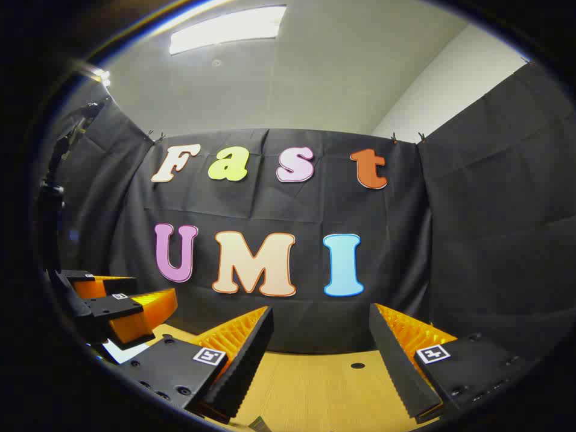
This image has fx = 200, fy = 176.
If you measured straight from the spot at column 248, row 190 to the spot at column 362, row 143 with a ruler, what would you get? About 18.8 centimetres
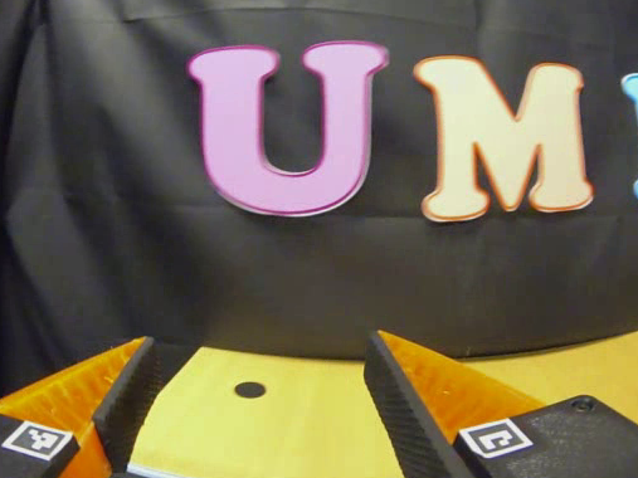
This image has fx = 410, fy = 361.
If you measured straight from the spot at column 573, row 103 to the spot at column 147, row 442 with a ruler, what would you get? About 88.3 centimetres
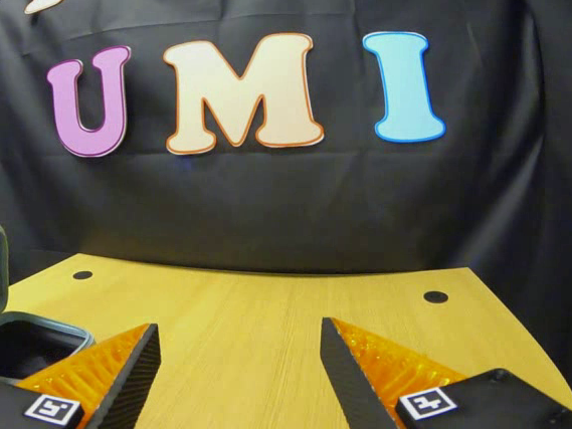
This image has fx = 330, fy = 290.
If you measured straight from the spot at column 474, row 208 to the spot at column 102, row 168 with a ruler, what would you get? About 99.0 centimetres
